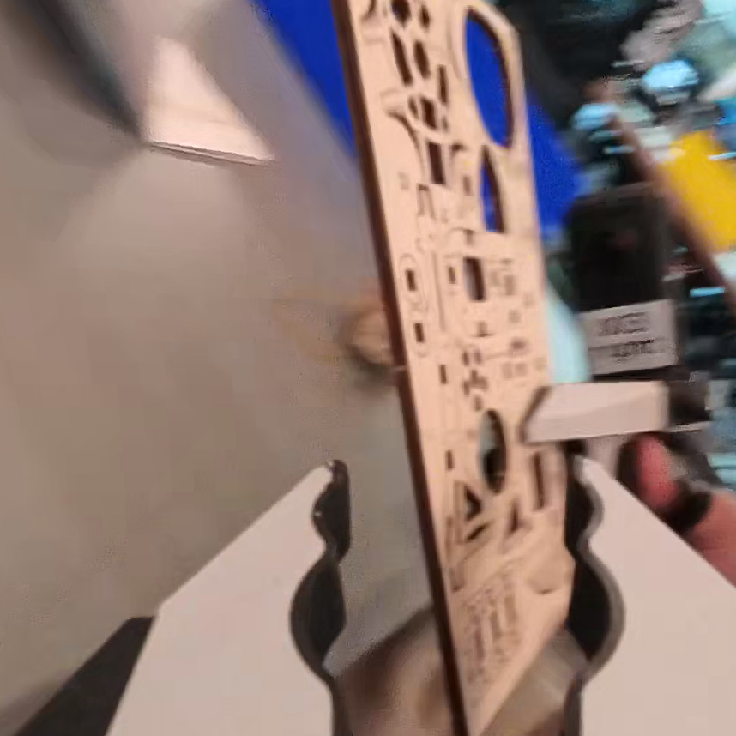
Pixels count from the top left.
proximity winner the surface at 726,210 vs the surface at 650,324	surface at 650,324
the surface at 97,210 z-depth (millimetres)	354
the surface at 535,495 z distance from camera (millimetres)	188
the surface at 232,471 depth (from camera) (millimetres)	293
the surface at 632,127 depth beyond the surface at 601,511 (millimetres)	1635
the surface at 601,511 distance from the surface at 726,210 (millimetres)	1871
